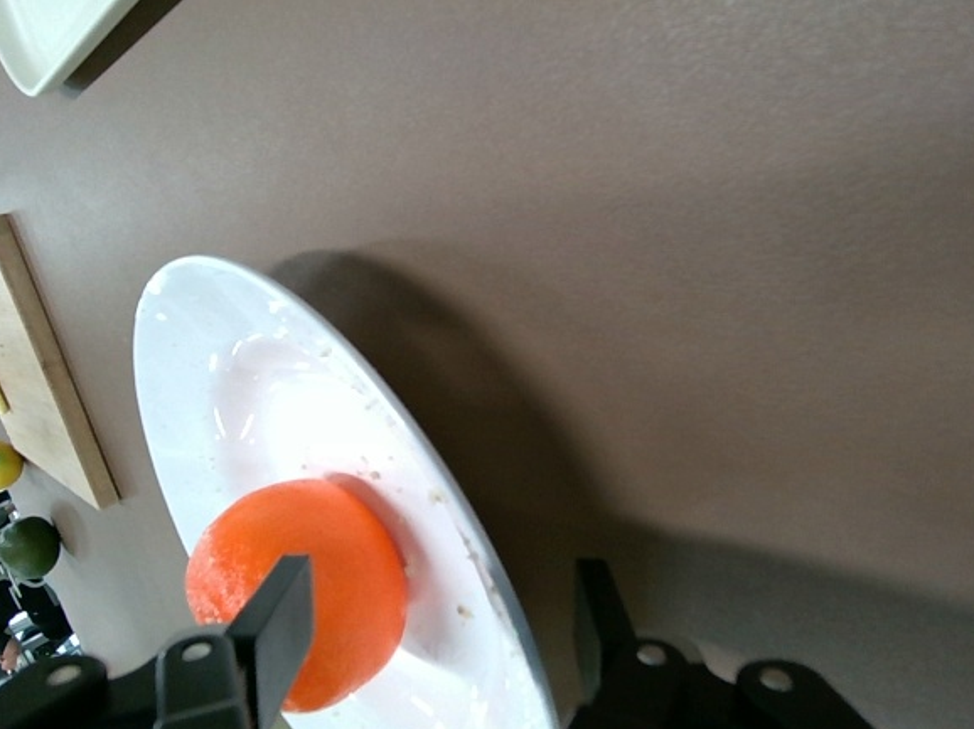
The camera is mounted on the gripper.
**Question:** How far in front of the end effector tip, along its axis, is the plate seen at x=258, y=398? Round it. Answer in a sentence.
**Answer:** The plate seen at x=258, y=398 lies ahead of the gripper tips, along the gripper axis, by 9 cm.

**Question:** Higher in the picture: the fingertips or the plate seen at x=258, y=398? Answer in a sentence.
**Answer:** In the picture, the plate seen at x=258, y=398 appears higher than the fingertips.

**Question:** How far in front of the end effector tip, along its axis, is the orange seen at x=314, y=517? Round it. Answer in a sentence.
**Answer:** The orange seen at x=314, y=517 lies ahead of the gripper tips, along the gripper axis, by 4 cm.

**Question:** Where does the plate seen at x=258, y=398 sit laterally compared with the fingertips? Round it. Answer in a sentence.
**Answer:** The side offset from the fingertips to the plate seen at x=258, y=398 works out to 8 cm left.

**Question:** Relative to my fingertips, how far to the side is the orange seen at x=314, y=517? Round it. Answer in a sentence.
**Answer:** The lateral shift required before the jaws line up with the orange seen at x=314, y=517 is 4 cm left.

